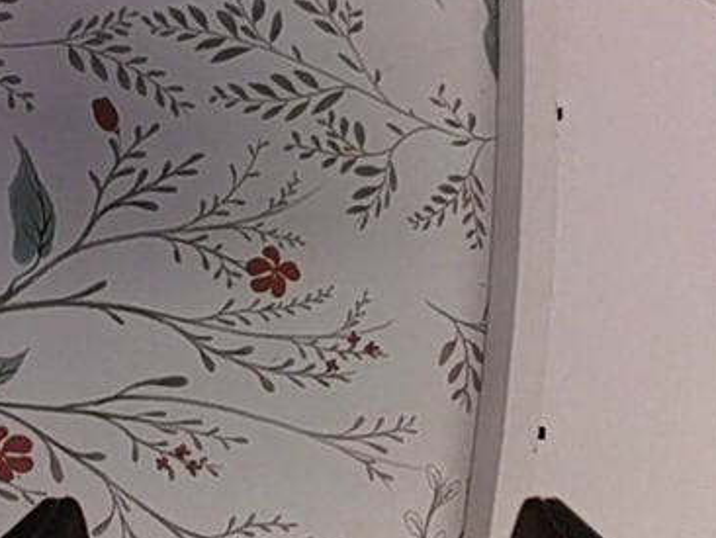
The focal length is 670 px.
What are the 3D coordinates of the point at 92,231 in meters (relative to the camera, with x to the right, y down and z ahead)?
(-0.070, -0.009, 0.166)

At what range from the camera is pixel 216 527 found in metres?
0.18

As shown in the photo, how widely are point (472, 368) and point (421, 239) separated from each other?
4.6 cm

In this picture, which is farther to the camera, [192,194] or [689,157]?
[689,157]

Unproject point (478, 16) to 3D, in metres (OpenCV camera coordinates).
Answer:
(0.043, -0.086, 0.217)

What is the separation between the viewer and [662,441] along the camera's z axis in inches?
10.07

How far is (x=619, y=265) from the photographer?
24.3 centimetres

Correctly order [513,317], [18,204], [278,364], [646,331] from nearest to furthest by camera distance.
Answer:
[18,204] < [278,364] < [513,317] < [646,331]

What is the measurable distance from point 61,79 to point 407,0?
0.369ft

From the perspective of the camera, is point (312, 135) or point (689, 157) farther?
point (689, 157)

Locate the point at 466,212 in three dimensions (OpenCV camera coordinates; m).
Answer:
(0.035, -0.018, 0.214)

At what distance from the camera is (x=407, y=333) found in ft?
0.67

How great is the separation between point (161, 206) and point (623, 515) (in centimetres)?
21.3

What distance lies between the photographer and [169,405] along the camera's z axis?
175mm

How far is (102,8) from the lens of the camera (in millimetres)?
166

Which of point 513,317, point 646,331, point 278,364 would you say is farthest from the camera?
point 646,331

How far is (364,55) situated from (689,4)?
0.579 feet

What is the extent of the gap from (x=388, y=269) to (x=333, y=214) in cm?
2.4

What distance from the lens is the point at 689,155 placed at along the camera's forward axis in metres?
0.26

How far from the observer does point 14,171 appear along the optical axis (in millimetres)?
157

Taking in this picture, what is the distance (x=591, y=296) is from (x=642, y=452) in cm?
7.4

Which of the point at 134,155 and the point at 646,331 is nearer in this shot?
the point at 134,155

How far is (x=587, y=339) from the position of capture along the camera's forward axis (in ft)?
0.77
